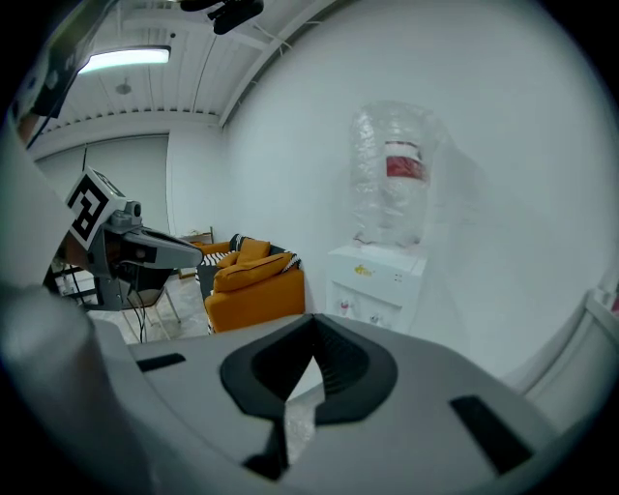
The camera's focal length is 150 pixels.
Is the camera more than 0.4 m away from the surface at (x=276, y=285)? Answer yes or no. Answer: Yes
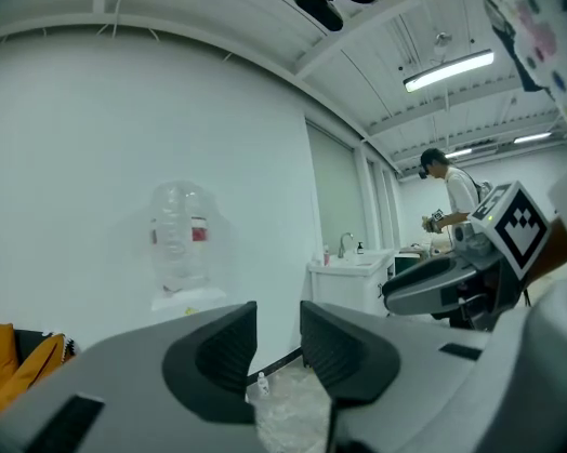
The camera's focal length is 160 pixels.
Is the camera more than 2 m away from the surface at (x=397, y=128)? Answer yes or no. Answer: Yes
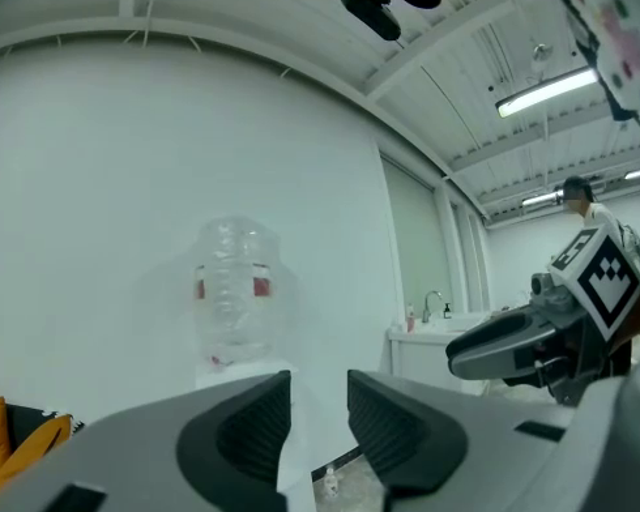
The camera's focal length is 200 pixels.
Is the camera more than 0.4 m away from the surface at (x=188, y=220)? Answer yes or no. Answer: Yes
